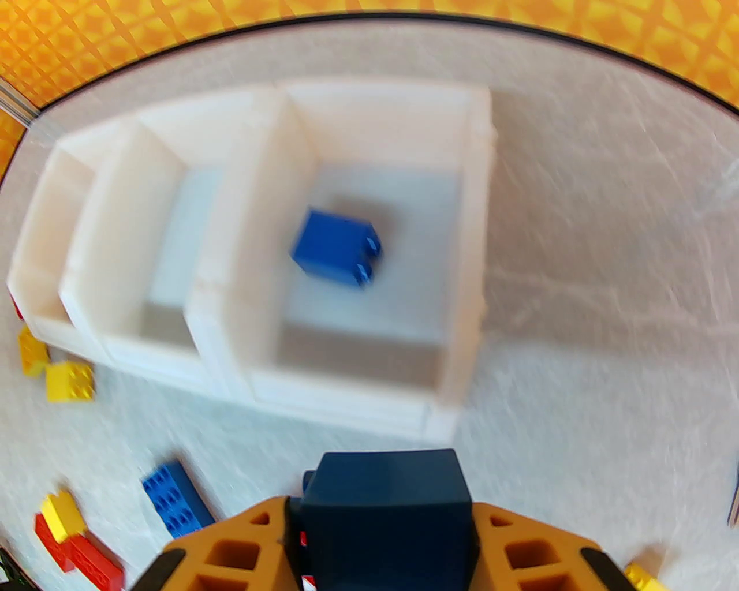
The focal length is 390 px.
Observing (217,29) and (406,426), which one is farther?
(217,29)

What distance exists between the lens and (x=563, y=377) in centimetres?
21.2

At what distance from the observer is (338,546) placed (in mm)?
80

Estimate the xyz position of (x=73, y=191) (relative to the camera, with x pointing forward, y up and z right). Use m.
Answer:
(0.261, 0.118, -0.282)

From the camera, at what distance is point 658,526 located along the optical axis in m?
0.179

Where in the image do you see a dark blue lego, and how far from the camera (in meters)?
[384, 502], 0.083 meters

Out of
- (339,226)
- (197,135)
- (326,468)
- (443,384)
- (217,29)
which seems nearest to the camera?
(326,468)

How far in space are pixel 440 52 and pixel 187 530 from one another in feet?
1.373

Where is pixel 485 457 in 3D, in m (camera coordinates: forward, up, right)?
(0.211, -0.082, 0.066)

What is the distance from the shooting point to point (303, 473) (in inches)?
8.79

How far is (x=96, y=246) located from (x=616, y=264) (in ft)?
1.124

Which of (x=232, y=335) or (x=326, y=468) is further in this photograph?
(x=232, y=335)

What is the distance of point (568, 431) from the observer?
0.674 ft

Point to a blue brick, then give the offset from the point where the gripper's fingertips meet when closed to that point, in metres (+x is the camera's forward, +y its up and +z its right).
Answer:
[337, 253], offset (0.118, 0.083, -0.021)

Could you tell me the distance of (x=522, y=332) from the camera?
8.68 inches

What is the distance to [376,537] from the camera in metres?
0.081

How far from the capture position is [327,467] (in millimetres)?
97

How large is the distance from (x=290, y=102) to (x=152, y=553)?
1.117 ft

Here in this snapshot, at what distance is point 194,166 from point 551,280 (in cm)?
28.0
